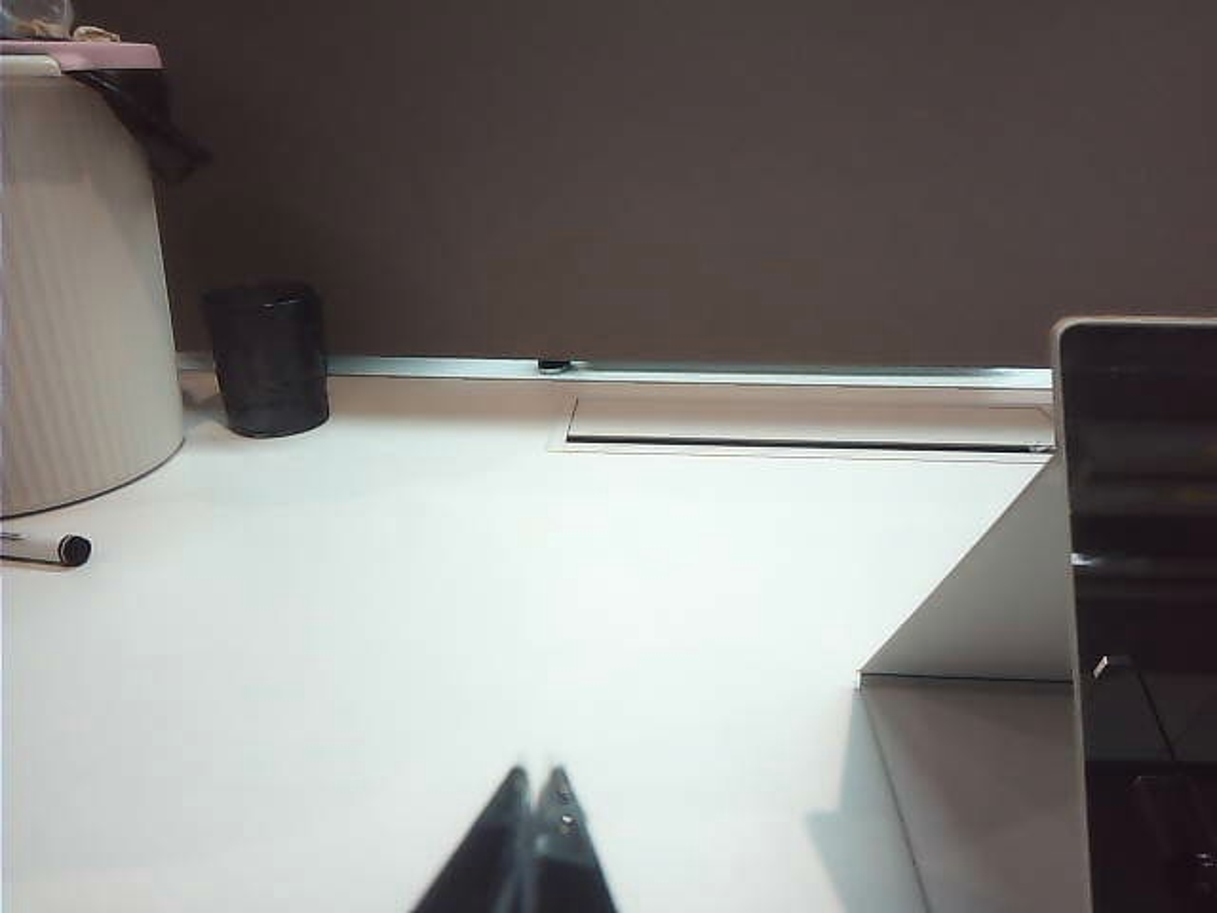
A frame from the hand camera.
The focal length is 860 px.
what length is the black cup
Around 11.1cm
How far apart, point to point, are the black cup at pixel (267, 360) and the white bin at pixel (77, 288)?
Around 13.8cm
Looking at this photo, is the white bin or the black cup farther from where the picture was taken?
The black cup
